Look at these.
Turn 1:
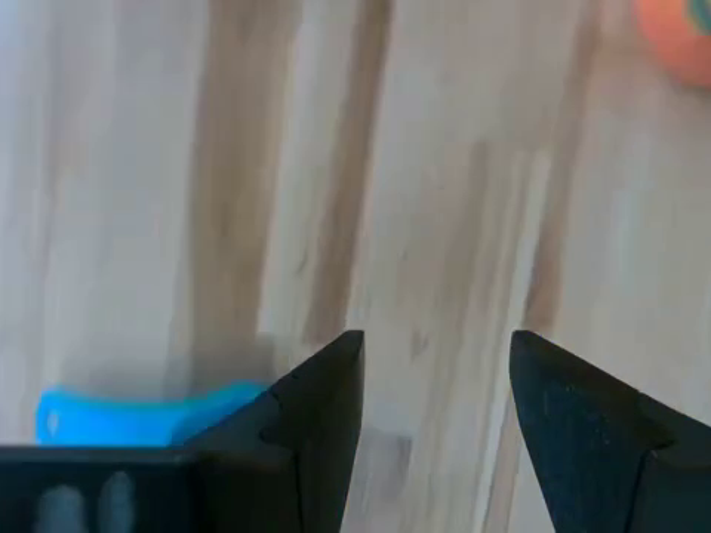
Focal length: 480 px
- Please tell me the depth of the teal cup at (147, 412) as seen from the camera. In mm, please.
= 224
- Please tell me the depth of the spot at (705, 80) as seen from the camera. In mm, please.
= 201
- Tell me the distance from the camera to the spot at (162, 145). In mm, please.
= 244
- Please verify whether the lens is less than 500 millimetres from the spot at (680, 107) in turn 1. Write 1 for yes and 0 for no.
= 1
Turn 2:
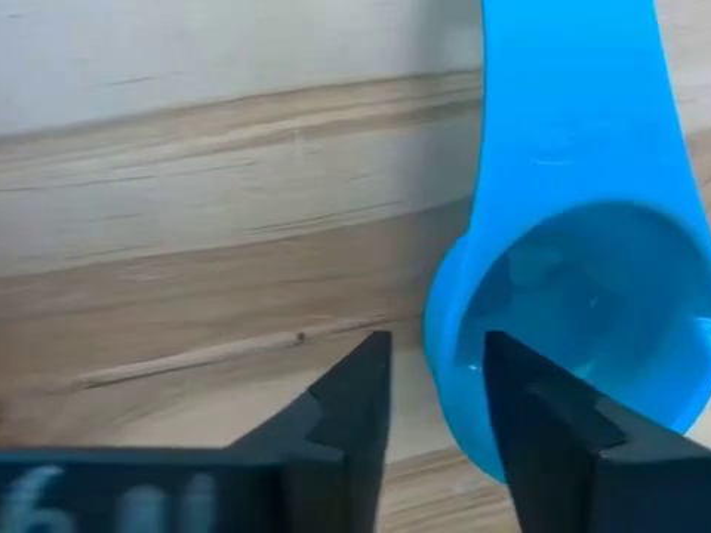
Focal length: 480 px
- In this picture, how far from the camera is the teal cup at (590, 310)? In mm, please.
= 111
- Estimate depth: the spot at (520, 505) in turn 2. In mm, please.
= 82
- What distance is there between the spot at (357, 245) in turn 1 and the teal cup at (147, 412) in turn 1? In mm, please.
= 123
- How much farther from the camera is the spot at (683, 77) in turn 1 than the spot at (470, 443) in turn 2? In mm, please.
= 115
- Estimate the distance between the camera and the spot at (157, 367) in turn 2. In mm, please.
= 118
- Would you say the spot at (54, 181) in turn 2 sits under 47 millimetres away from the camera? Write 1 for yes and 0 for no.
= 0
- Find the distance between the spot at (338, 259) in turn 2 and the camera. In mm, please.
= 116
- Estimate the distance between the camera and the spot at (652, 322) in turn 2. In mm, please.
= 102
